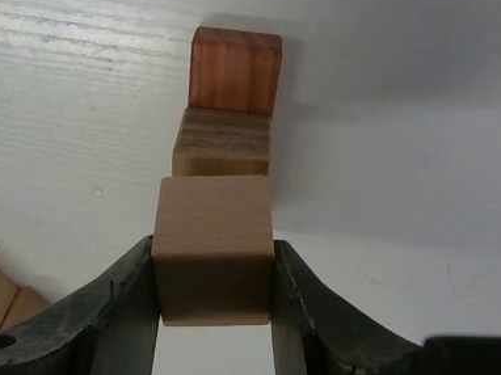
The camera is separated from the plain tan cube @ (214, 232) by 13.5 cm.
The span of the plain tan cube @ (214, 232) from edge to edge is 3.1 cm.
